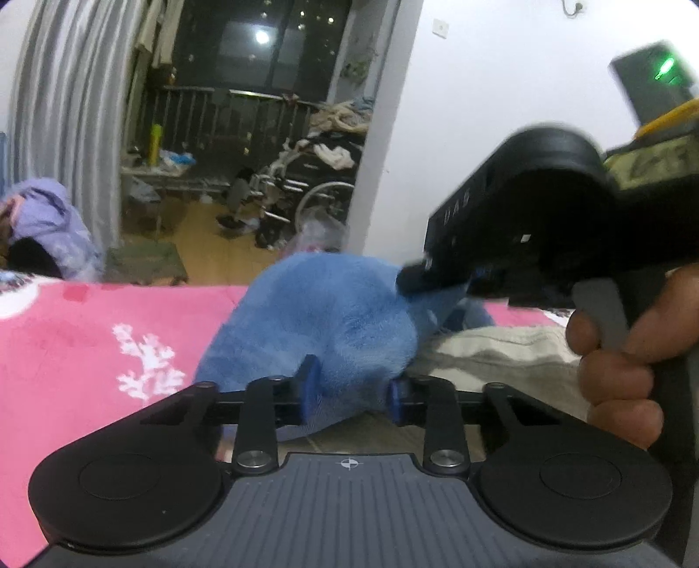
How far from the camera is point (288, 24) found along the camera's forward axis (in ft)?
7.655

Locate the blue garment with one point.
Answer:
(341, 315)

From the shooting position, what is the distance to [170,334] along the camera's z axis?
17.67 inches

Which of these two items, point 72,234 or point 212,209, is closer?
point 72,234

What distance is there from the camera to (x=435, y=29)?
126.1 centimetres

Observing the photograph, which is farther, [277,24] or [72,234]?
[277,24]

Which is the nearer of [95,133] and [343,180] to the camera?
[95,133]

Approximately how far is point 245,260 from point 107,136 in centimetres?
119.3

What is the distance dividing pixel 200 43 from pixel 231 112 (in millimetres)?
792

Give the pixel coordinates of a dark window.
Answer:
(271, 44)

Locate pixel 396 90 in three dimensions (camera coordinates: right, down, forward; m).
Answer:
(0.232, -1.012, 1.440)

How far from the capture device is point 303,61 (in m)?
2.580

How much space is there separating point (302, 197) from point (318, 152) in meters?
0.293

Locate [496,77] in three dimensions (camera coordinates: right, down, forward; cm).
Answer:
(79.7, -116.6, 139.9)

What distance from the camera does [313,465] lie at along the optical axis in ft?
0.204

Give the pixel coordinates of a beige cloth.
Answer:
(494, 354)

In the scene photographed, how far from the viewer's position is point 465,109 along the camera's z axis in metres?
1.465

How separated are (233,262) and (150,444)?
200.0cm

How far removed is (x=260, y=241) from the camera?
7.294 feet

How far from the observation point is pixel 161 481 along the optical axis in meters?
0.049

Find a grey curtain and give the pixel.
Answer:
(66, 122)
